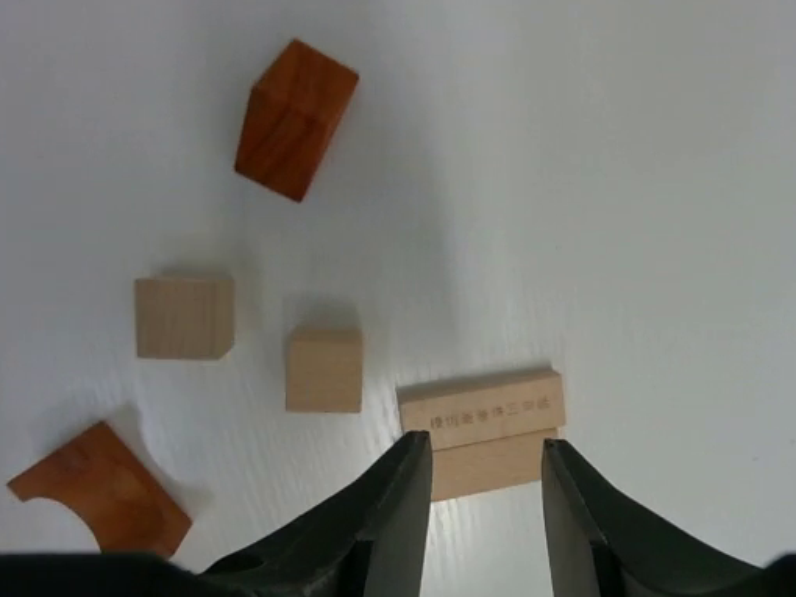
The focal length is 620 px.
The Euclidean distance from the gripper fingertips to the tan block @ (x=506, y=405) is 13.1cm.
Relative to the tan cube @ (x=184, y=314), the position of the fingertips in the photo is lower.
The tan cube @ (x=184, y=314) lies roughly 14.4cm from the fingertips.
